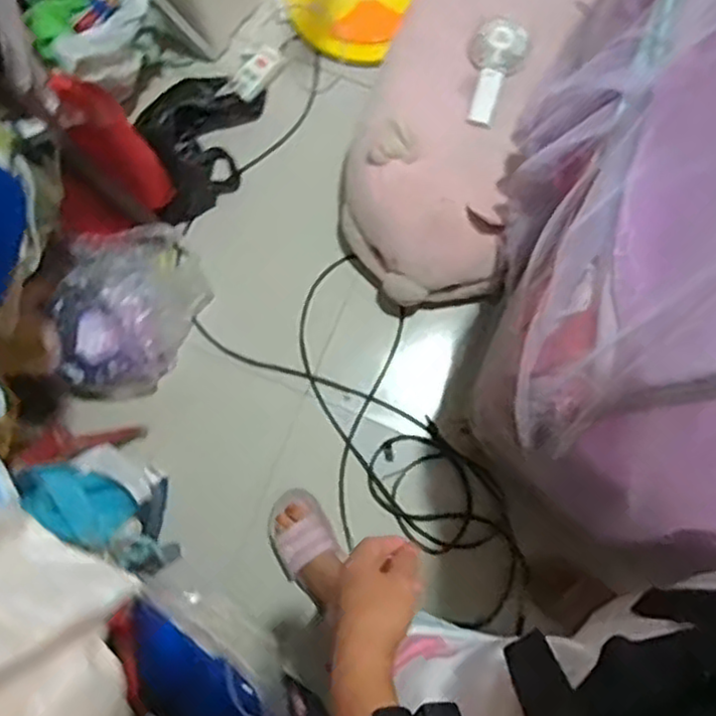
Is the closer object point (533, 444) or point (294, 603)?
point (533, 444)

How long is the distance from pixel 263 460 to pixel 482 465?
39.3 centimetres

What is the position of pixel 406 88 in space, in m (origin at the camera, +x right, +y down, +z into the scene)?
(0.080, -0.447, 1.186)

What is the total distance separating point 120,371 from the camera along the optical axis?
117.6 centimetres

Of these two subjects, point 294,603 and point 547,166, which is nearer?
point 547,166

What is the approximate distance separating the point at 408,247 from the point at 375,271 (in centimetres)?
10.4

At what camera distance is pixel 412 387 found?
1268 millimetres

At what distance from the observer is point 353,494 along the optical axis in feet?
4.00

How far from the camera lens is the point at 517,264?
1.10m

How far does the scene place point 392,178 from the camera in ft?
3.74

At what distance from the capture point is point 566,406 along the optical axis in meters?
0.72

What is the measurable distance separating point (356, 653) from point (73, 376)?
0.85 metres

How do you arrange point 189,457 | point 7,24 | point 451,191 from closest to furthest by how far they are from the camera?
point 7,24 < point 451,191 < point 189,457

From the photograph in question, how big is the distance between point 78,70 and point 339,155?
0.48 metres

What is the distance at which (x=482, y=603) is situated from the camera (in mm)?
1180

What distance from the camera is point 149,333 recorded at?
1.16 meters

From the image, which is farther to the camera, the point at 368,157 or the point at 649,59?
the point at 368,157

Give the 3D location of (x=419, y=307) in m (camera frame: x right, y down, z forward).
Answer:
(0.108, -0.089, 1.266)

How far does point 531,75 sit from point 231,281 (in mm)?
629

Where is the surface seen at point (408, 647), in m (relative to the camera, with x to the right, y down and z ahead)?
(0.046, 0.267, 0.669)

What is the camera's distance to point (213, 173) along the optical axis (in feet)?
4.30

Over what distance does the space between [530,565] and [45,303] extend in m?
0.89

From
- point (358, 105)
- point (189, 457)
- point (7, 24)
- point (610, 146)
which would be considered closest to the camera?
point (7, 24)
